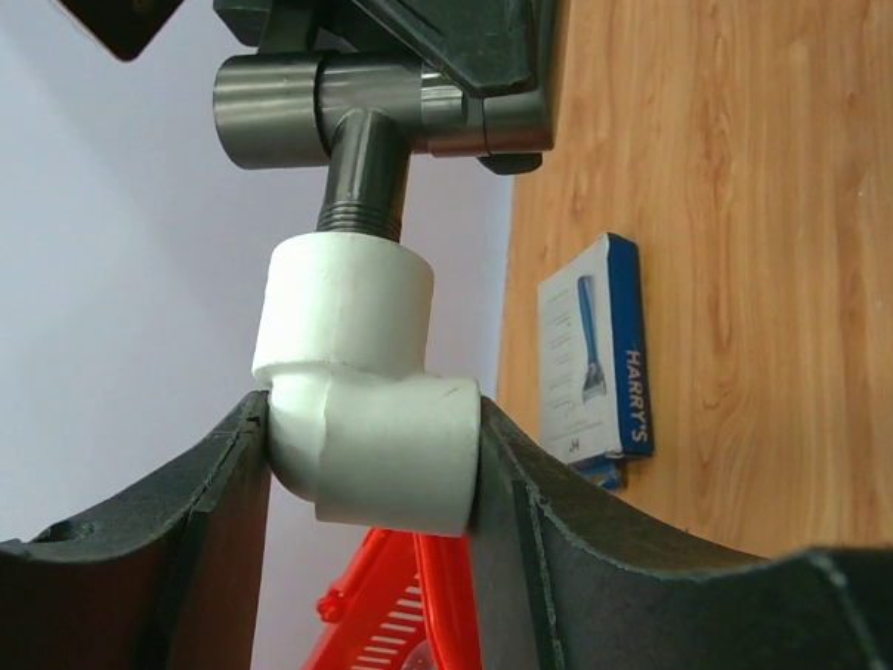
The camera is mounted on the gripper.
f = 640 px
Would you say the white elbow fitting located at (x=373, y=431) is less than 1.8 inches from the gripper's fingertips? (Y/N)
Y
